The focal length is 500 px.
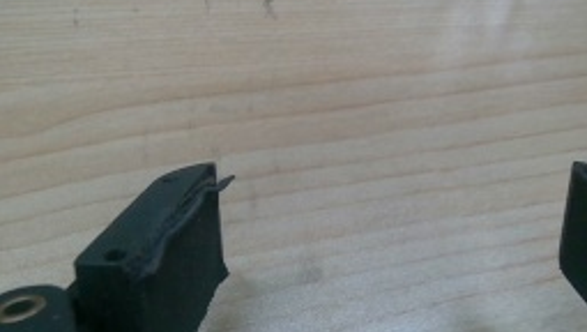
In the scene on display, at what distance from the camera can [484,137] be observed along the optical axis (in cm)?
15.0

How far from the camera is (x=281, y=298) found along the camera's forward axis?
0.403 feet

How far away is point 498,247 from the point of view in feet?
0.430

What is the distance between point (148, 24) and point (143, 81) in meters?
0.026

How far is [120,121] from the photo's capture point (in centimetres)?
15.1

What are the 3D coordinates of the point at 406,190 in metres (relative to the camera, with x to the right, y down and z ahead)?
(0.032, 0.007, 0.139)

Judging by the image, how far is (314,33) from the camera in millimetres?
172

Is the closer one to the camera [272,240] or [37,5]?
[272,240]

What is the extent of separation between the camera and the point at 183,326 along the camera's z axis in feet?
0.255

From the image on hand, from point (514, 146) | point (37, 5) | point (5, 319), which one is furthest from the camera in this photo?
point (37, 5)

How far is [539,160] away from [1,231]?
0.494 ft

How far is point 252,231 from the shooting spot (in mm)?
132

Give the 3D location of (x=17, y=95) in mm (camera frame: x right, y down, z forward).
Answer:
(-82, -21, 156)

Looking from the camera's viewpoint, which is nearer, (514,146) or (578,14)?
(514,146)

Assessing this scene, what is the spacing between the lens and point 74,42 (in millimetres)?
168

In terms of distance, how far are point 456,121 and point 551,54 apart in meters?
0.051

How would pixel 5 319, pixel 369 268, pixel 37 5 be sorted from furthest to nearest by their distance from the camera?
pixel 37 5, pixel 369 268, pixel 5 319

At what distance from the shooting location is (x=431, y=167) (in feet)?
0.471

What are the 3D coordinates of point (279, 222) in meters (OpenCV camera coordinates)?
(-0.003, 0.015, 0.134)

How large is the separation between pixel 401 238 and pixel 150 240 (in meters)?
0.078

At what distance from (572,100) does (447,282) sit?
8.2cm

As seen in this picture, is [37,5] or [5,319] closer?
[5,319]
